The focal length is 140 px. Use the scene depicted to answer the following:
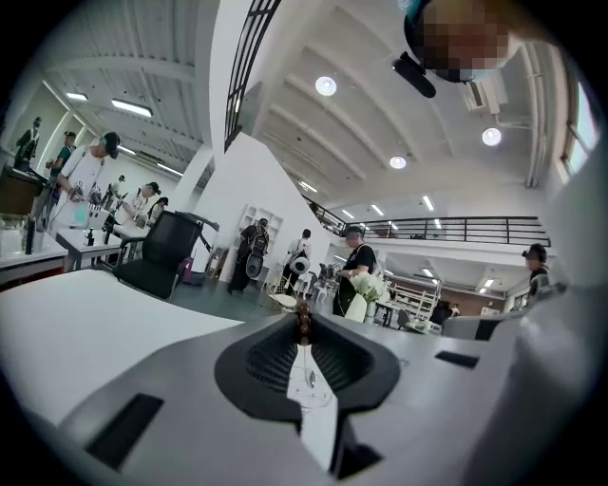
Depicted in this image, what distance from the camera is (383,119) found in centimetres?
387.3

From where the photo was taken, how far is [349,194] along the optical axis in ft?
27.819

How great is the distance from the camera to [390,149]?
502.9 cm

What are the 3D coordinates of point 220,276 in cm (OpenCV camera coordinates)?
(-184.8, 76.0, 293.6)

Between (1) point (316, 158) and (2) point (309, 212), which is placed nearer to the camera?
(2) point (309, 212)

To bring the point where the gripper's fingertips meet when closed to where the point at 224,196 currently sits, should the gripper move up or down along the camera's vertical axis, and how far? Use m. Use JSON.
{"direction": "up", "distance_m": 1.239}

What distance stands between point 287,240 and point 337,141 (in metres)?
5.391

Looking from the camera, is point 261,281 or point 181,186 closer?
point 181,186

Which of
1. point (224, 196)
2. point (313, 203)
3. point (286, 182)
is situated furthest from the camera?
point (313, 203)

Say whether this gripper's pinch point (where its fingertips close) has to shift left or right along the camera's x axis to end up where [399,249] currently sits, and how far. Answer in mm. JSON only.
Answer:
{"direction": "right", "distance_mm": 3492}

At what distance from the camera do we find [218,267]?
2.916 m

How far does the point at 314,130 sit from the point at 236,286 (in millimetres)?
6956

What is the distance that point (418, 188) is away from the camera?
490.9 centimetres

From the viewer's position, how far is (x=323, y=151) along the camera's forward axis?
6.536 meters

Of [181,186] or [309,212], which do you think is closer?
[181,186]

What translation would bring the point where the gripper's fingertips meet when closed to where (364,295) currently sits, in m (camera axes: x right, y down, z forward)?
(0.242, 0.162, 0.431)

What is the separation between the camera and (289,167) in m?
8.618

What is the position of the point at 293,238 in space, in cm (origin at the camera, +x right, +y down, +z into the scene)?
(-30.1, -13.0, 428.7)

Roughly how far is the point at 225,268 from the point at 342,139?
688.4 cm

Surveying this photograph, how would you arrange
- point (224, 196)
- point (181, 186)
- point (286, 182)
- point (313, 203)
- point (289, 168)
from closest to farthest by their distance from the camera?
point (181, 186) < point (224, 196) < point (286, 182) < point (313, 203) < point (289, 168)

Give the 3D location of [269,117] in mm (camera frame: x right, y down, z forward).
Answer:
(-1544, -5780, 5246)

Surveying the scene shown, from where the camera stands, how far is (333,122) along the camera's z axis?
488.3cm

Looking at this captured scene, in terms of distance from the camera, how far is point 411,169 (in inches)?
201.04

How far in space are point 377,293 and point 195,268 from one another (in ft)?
8.317

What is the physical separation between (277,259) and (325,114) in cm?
591.4

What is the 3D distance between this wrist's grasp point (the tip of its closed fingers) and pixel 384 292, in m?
0.535

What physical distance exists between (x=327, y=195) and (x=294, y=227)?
6.773m
